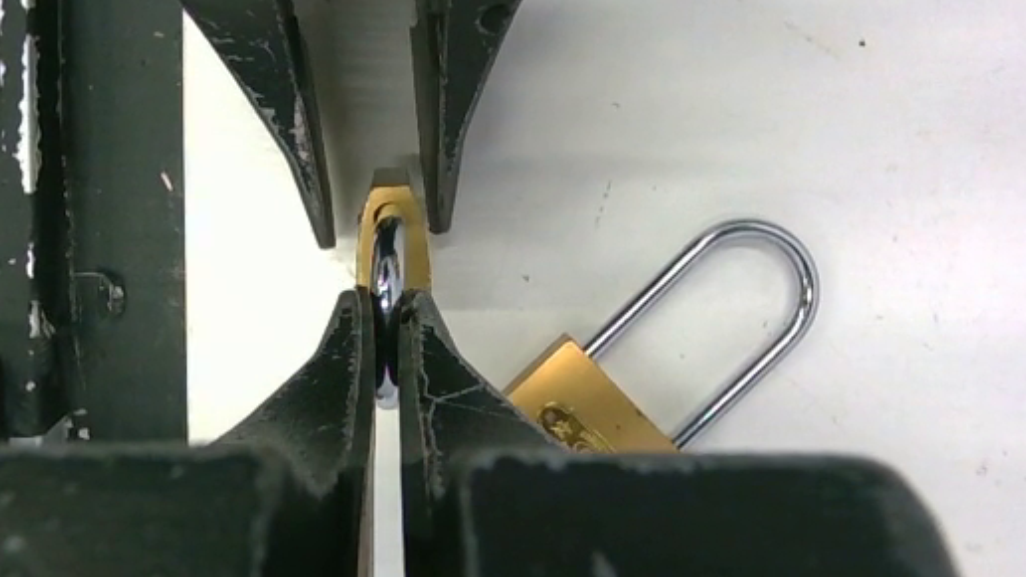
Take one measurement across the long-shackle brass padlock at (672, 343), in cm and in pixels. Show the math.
Real span ≈ 4.7 cm
Edge pixels: (637, 295), (724, 413)
Span in pixels = √((724 - 637)² + (413 - 295)²) = 147 px
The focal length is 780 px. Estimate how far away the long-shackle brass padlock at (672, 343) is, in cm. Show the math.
Distance = focal length · real span / span in pixels = 780 · 4.7 / 147 = 24.9 cm
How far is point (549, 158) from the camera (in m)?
0.239
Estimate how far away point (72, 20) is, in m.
0.249
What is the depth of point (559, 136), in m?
0.238
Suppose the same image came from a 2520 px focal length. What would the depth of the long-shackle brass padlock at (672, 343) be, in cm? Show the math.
Distance = focal length · real span / span in pixels = 2520 · 4.7 / 147 = 80.6 cm
